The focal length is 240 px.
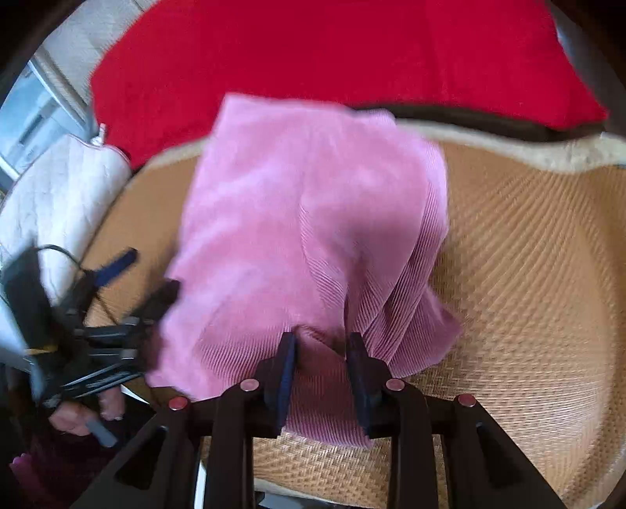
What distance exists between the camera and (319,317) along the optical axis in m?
0.12

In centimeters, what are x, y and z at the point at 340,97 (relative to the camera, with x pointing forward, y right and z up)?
(31.9, 4.0, 29.3)

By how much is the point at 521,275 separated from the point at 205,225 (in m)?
0.26

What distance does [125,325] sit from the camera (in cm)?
11.2

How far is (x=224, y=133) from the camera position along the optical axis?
190 mm

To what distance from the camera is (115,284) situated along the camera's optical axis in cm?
29.3

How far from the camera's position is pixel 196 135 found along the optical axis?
418 mm

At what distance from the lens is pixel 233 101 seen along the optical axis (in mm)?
197

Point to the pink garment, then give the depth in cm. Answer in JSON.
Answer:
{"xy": [305, 219], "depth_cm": 13.7}

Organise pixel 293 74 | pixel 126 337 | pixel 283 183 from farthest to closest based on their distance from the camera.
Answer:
pixel 293 74 → pixel 283 183 → pixel 126 337

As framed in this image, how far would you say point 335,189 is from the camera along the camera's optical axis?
14.1 centimetres

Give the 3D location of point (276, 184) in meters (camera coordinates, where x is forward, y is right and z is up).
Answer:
(0.163, -0.029, 0.065)

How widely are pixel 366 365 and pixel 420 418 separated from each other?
3.4cm

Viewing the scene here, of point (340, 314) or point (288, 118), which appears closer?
point (340, 314)

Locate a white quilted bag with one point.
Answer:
(51, 196)

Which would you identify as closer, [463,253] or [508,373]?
[508,373]

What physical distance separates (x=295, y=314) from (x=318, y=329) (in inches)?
0.57

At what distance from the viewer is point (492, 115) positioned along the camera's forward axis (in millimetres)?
236

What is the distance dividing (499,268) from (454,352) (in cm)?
8.1
